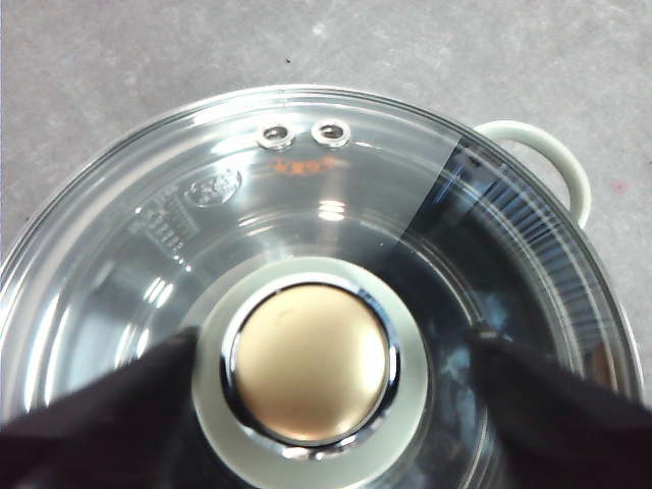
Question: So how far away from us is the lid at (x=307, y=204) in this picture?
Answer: 21.9 centimetres

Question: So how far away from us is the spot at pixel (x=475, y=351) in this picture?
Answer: 12.5 centimetres

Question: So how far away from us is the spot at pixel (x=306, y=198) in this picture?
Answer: 21.8 centimetres

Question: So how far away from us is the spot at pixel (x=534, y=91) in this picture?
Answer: 38.5 centimetres

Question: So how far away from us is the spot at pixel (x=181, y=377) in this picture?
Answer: 11.6 centimetres

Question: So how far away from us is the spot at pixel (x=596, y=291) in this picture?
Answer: 18.4 centimetres

